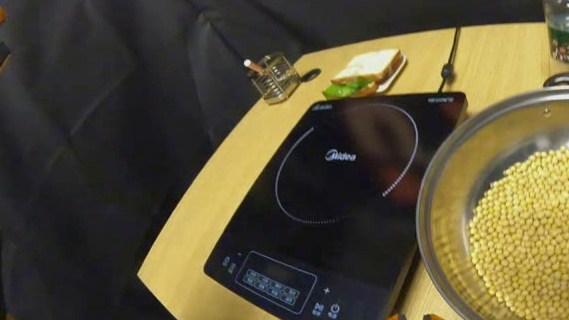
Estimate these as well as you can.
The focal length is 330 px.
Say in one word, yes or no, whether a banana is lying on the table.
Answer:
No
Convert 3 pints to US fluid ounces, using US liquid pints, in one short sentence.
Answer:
Three US liquid pints equal 48 US fluid ounces.
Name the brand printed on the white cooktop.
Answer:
The cooktop is black; it says Midea.
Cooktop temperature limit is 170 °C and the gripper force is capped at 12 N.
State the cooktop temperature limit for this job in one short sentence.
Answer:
The cooktop temperature limit is 170 °C.
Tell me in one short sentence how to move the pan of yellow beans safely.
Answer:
Keep it level and lift it slowly with a firm grip so the beans don't spill.
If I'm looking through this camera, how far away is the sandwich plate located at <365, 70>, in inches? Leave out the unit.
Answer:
22.1
